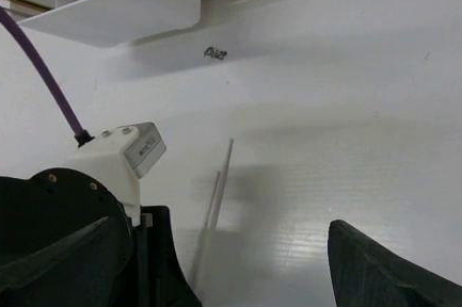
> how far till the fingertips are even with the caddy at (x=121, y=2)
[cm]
around 25.0 centimeters
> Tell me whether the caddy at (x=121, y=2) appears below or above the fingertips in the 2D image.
above
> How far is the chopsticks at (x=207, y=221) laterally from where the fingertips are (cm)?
2.3 centimeters to the left
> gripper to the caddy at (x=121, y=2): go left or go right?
left
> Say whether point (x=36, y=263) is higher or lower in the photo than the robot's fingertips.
lower
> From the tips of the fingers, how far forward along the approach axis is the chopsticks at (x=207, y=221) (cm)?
around 13.6 centimeters
